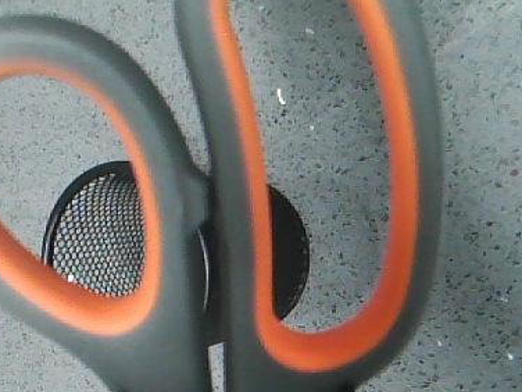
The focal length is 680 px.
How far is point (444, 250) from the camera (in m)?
0.303
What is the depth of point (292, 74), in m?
0.337
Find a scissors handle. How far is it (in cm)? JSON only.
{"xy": [142, 342], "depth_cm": 10.9}
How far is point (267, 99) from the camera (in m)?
0.345
